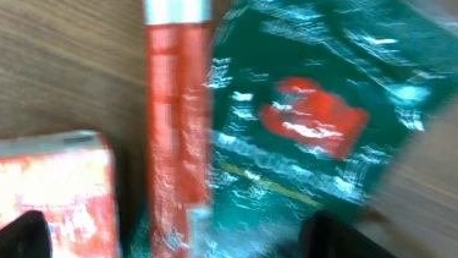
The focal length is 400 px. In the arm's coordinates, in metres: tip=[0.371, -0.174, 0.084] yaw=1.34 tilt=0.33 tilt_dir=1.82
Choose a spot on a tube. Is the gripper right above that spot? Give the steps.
Tube: at (175, 91)
Where the gripper would land: (119, 103)
Error right in the picture ≈ 0.020 m
Error up in the picture ≈ 0.011 m
Picture right, in the arm's axes = (cos(yaw), sin(yaw)) = (cos(1.34), sin(1.34)) = (0.229, 0.973)
Picture up, in the arm's axes = (-sin(yaw), cos(yaw)) = (-0.973, 0.229)
Move = error right · picture right + error up · picture up = 0.020 · (0.229, 0.973) + 0.011 · (-0.973, 0.229) = (-0.006, 0.022) m
Target = tip + move = (0.371, -0.174) + (-0.006, 0.022) = (0.365, -0.152) m
Distance to move = √((-0.006)² + 0.022²) = 0.023 m
Lined up (within 0.02 m)? 0.023 ≥ 0.02, so no
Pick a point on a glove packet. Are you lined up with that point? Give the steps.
Glove packet: at (340, 103)
Where the gripper would land: (119, 103)
Error right in the picture ≈ 0.105 m
Error up in the picture ≈ -0.002 m
Picture right, in the arm's axes = (cos(yaw), sin(yaw)) = (cos(1.34), sin(1.34)) = (0.229, 0.973)
Picture up, in the arm's axes = (-sin(yaw), cos(yaw)) = (-0.973, 0.229)
Move = error right · picture right + error up · picture up = 0.105 · (0.229, 0.973) + (-0.002) · (-0.973, 0.229) = (0.026, 0.102) m
Target = tip + move = (0.371, -0.174) + (0.026, 0.102) = (0.397, -0.072) m
Distance to move = √(0.026² + 0.102²) = 0.105 m
Lined up (within 0.02 m)? 0.105 ≥ 0.02, so no
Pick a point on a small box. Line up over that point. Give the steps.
Small box: at (40, 193)
Where the gripper would land: (119, 103)
Error right in the picture ≈ -0.036 m
Error up in the picture ≈ -0.026 m
Picture right, in the arm's axes = (cos(yaw), sin(yaw)) = (cos(1.34), sin(1.34)) = (0.229, 0.973)
Picture up, in the arm's axes = (-sin(yaw), cos(yaw)) = (-0.973, 0.229)
Move = error right · picture right + error up · picture up = -0.036 · (0.229, 0.973) + (-0.026) · (-0.973, 0.229) = (0.017, -0.041) m
Target = tip + move = (0.371, -0.174) + (0.017, -0.041) = (0.388, -0.215) m
Distance to move = √(0.017² + (-0.041)²) = 0.044 m
Lined up already (within 0.02 m)? 0.044 ≥ 0.02, so no
